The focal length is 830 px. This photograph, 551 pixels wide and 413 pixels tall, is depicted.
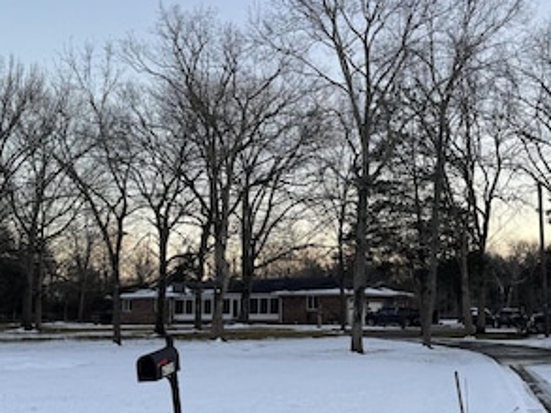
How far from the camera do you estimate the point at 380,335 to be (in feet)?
161

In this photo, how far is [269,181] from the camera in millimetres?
38303

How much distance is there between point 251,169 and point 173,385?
28783mm

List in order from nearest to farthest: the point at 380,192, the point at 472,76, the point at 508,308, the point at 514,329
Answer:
1. the point at 472,76
2. the point at 380,192
3. the point at 514,329
4. the point at 508,308

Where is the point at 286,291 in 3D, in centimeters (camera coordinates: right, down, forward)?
(114, 812, 7836)

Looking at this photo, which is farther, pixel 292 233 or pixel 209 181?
pixel 292 233

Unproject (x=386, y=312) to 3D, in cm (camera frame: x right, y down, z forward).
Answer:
(907, 867, 6667)

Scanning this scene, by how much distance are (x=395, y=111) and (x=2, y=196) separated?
23369 millimetres

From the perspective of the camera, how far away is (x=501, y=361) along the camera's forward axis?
2688 cm

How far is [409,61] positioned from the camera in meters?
31.2

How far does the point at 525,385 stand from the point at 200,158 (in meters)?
23.7

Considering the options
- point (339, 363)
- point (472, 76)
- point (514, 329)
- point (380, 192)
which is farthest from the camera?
point (514, 329)

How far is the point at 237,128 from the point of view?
3754cm

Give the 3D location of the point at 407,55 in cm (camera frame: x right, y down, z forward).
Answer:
(487, -556, 3040)

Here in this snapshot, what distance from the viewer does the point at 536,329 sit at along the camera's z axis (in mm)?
53587

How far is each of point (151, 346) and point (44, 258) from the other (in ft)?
101

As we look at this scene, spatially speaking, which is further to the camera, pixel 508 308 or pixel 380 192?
pixel 508 308

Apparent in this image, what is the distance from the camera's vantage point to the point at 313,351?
32.1 m

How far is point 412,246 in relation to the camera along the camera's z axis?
48742 millimetres

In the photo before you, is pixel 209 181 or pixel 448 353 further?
pixel 209 181

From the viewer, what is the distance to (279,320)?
78.1m

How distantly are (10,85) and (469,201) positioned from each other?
26.7 meters

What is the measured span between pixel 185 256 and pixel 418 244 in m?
13.4
